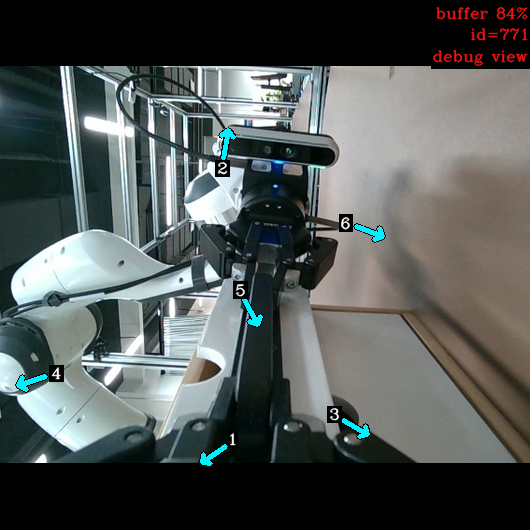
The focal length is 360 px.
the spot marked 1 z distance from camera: 94 millimetres.
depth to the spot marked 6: 505 millimetres.
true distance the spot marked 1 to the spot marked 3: 51 millimetres.
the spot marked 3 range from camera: 110 millimetres.
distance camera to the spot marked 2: 317 millimetres.
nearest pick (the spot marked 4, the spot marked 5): The spot marked 5.
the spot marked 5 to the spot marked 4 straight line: 470 millimetres.
